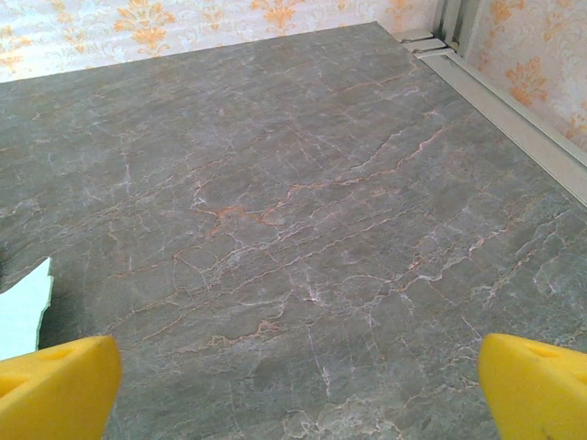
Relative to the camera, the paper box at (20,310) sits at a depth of 0.173 m.
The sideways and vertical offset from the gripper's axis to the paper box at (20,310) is 0.136 m to the left and 0.044 m down.
